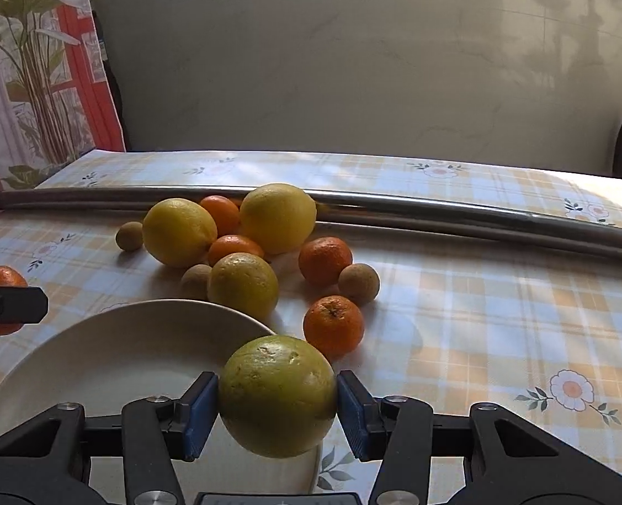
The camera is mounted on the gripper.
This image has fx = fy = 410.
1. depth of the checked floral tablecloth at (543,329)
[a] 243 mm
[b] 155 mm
[a] 243 mm
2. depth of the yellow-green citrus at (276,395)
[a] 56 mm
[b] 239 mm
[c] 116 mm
[c] 116 mm
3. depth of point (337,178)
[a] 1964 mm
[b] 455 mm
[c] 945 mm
[b] 455 mm
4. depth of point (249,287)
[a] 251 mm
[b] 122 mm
[a] 251 mm
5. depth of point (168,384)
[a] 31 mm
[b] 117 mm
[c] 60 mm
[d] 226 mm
[d] 226 mm
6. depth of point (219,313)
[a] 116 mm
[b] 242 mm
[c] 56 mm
[b] 242 mm
